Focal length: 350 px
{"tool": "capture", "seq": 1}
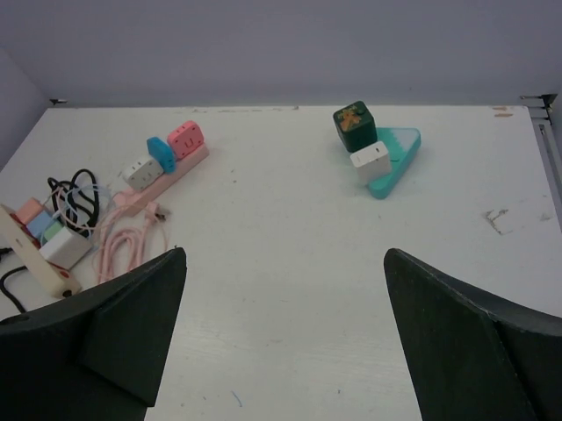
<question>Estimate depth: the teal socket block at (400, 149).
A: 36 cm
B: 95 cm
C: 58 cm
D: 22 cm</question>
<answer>C</answer>
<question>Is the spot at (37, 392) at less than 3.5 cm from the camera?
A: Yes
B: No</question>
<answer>B</answer>
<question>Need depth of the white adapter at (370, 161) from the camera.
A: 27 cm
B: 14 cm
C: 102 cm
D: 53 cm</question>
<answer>D</answer>
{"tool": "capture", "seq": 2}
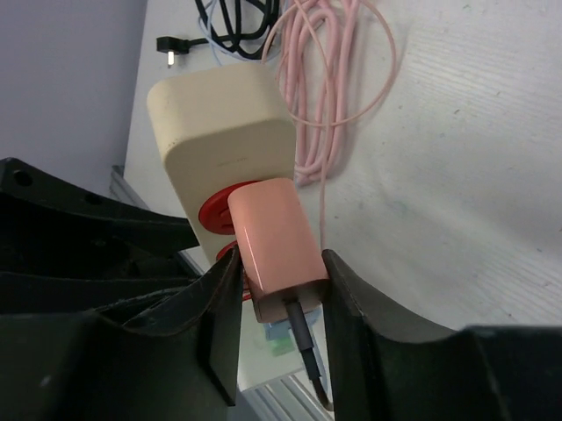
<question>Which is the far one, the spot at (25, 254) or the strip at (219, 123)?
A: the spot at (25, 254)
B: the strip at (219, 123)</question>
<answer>A</answer>
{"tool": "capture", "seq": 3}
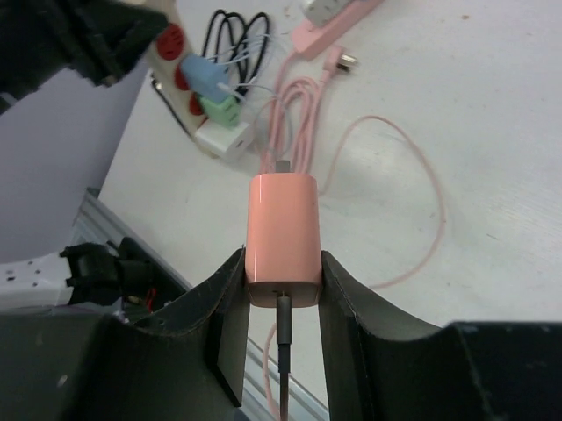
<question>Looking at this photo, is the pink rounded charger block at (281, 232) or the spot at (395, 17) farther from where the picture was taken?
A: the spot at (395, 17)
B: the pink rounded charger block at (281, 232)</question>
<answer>A</answer>
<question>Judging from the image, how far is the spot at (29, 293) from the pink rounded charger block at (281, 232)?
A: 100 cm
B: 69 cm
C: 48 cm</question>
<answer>C</answer>
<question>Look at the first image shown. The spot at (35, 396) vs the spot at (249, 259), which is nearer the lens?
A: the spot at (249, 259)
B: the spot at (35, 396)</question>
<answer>B</answer>
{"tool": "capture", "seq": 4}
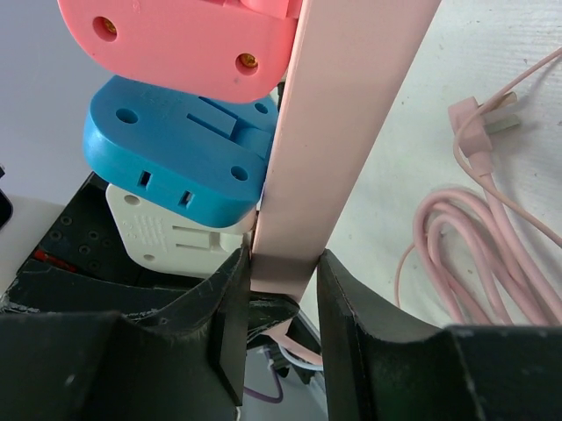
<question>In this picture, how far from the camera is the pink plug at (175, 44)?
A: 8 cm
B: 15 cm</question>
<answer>A</answer>
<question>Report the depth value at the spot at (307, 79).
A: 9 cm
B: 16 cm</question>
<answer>A</answer>
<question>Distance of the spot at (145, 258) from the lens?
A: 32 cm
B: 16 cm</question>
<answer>B</answer>
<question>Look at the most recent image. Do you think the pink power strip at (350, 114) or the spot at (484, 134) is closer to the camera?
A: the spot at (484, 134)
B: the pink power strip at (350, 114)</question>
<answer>B</answer>
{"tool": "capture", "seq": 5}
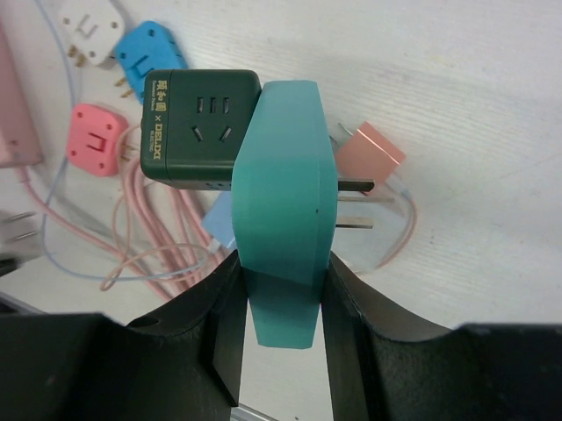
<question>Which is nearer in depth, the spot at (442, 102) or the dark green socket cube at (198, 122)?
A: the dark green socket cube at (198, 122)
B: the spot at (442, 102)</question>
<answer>A</answer>
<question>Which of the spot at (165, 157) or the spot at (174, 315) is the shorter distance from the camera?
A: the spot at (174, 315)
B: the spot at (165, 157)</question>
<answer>A</answer>
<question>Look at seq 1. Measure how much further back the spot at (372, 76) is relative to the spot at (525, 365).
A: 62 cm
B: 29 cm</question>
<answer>A</answer>
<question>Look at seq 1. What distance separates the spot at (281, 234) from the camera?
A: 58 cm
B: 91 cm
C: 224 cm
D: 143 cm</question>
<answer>A</answer>
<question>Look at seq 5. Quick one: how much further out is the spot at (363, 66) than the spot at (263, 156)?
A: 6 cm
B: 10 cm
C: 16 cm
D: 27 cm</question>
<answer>C</answer>
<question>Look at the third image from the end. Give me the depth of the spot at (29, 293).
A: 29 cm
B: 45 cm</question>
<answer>B</answer>
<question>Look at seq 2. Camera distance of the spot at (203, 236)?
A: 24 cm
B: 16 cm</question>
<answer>B</answer>
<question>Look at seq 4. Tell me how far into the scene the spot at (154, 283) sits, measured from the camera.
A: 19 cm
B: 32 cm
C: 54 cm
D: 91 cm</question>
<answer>A</answer>
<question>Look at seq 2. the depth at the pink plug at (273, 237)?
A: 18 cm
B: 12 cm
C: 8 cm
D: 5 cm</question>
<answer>B</answer>
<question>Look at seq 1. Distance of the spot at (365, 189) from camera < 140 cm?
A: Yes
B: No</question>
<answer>A</answer>
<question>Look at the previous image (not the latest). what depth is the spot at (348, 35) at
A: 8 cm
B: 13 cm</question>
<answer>A</answer>
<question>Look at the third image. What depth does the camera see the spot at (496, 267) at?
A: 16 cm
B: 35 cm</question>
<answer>B</answer>
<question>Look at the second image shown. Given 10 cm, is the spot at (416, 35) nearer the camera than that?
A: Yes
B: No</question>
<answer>B</answer>
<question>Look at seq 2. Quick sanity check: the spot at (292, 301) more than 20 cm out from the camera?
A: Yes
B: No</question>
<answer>B</answer>
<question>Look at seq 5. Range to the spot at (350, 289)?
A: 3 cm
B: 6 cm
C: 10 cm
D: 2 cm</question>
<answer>C</answer>
